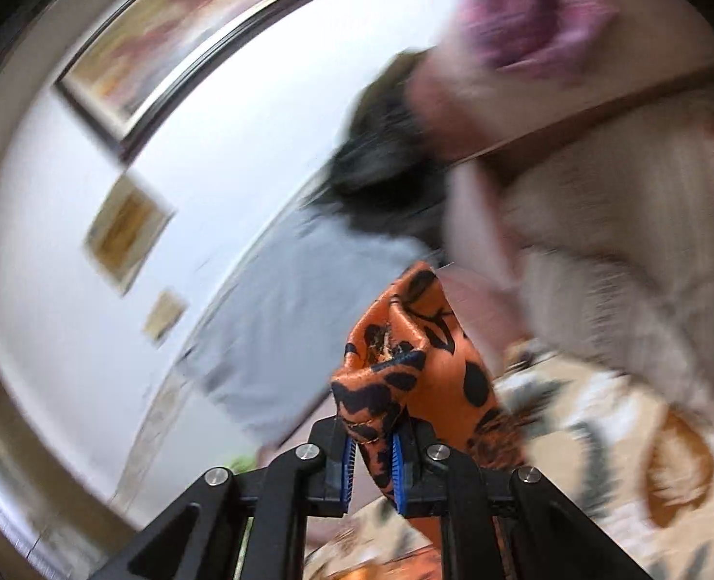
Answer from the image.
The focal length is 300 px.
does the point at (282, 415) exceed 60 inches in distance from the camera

No.

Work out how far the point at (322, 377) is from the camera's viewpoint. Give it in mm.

658 millimetres.

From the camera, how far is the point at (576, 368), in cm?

39.1 centimetres.

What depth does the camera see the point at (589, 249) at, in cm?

35.1 centimetres.

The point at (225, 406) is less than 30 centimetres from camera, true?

No.

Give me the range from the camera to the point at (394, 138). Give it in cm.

56.3 centimetres.

